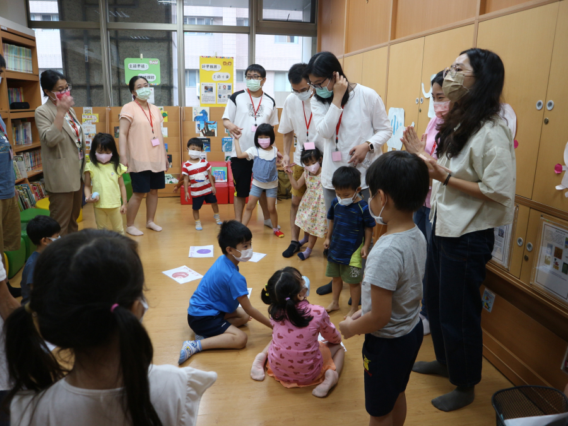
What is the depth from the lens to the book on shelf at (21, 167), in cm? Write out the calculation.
Opposite edges: (16, 155), (22, 178)
Actual span parallel to the image plane ≈ 26.3 cm
Apparent span = √((22 − 16)² + (178 − 155)²) = 24 px
Focal length ≈ 410 px
Depth = focal length × actual span / apparent span = 410 × 26.3 / 24 = 449.3 cm
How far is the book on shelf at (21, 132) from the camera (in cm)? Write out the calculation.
Opposite edges: (19, 119), (19, 144)
Actual span parallel to the image plane ≈ 31.3 cm
Apparent span = 144 − 119 = 25 px
Depth = focal length × actual span / apparent span = 410 × 31.3 / 25 = 513.3 cm
